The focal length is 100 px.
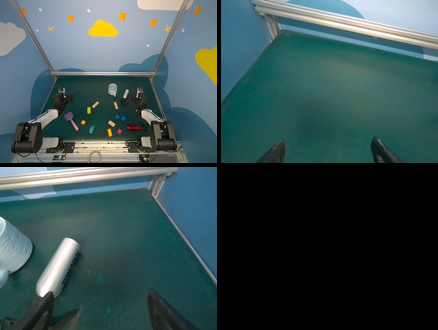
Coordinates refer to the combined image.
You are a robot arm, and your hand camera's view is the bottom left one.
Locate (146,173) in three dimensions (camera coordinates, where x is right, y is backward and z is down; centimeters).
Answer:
(12.4, -31.4, -22.9)

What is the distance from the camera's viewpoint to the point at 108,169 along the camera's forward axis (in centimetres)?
29.3

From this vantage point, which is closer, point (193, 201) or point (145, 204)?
point (193, 201)

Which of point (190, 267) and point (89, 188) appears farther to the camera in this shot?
point (89, 188)

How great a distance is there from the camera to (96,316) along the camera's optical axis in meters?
0.19

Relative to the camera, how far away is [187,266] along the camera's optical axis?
24.6 cm

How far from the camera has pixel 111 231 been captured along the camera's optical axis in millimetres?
285

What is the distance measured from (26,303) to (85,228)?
0.690ft

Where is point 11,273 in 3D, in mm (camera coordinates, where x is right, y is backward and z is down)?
(-226, -208, 55)

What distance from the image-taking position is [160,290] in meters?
0.22

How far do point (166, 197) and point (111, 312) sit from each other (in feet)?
1.30

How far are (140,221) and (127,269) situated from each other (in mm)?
155

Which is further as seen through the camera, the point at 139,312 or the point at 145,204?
the point at 145,204

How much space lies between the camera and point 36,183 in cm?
27.5

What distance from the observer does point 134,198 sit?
0.37 metres

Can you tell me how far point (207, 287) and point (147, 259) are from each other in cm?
12.0

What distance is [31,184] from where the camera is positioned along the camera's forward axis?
0.900 ft
